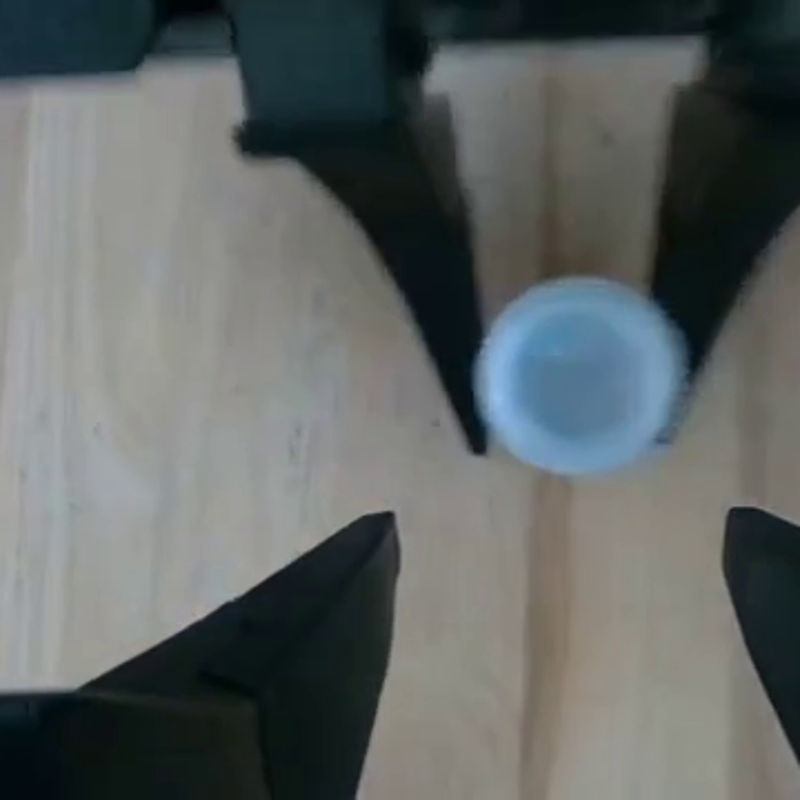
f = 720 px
L/R offset to the bottle from the tips? Report lengths in millimetres. Answer: Right: 4 mm
Along the approach vector, what's the offset from the TCP to the bottle? Report lengths in millimetres. Answer: 16 mm
